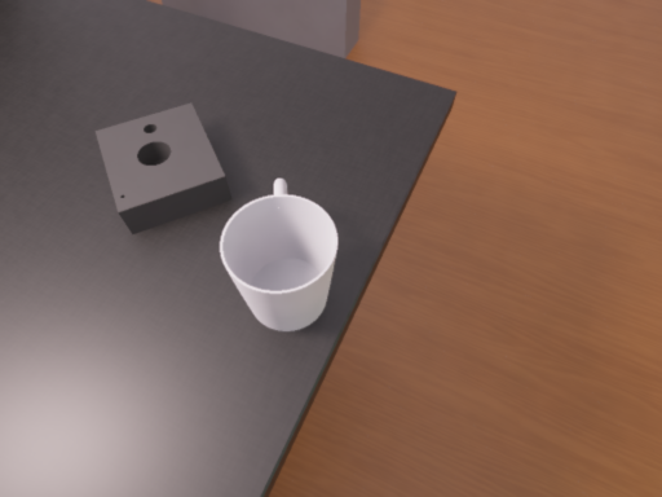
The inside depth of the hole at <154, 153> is 2.6 cm.
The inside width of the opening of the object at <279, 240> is 8.4 cm.
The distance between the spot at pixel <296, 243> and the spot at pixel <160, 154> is 19.1 cm.
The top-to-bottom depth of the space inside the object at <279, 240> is 8.3 cm.
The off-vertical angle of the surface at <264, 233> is 5 degrees.
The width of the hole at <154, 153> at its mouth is 3.3 cm.
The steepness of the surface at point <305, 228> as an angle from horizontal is 85 degrees.
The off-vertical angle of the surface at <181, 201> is 0 degrees.
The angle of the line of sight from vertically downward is 32 degrees.
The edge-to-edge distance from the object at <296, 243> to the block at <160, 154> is 6.1 cm.
